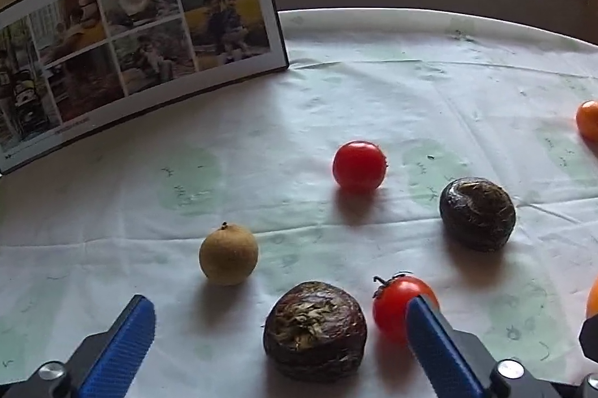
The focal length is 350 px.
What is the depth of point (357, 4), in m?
0.58
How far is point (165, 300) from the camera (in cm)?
15.4
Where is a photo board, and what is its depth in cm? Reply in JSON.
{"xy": [123, 45], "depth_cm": 24.8}
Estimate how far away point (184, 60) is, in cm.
27.2
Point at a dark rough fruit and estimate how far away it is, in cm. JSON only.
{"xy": [313, 329], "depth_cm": 11.4}
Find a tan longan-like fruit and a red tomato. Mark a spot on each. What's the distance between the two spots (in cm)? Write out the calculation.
Tan longan-like fruit: at (228, 253), depth ~ 14.6 cm
Red tomato: at (397, 304), depth ~ 12.1 cm
Gap in the image plane ~ 6.8 cm
Depth gap = 14.6 - 12.1 = 2.5 cm
Total distance = sqrt(gap in the image plane**2 + depth gap**2) = sqrt(6.8**2 + 2.5**2) = 7.2 cm
